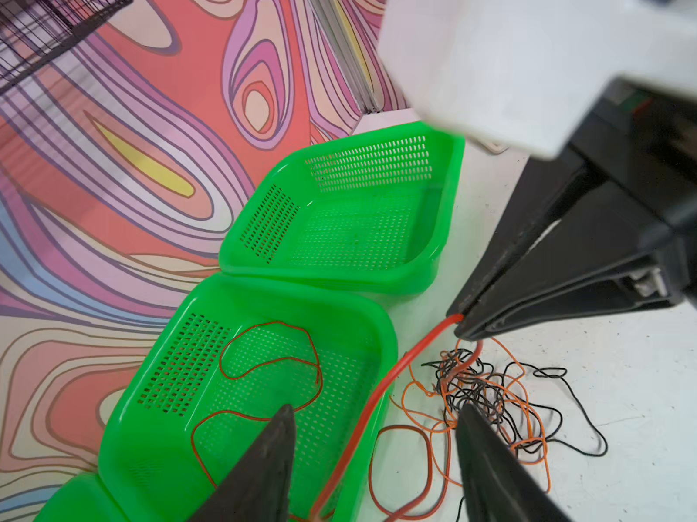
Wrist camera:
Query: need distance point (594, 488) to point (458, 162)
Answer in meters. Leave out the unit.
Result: 0.327
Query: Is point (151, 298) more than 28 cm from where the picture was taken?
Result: Yes.
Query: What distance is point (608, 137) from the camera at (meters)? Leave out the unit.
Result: 0.076
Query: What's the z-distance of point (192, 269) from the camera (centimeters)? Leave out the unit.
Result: 51.7
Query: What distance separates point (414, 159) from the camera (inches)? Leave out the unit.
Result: 18.4
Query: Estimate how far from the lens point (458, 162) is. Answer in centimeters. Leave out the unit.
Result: 35.4
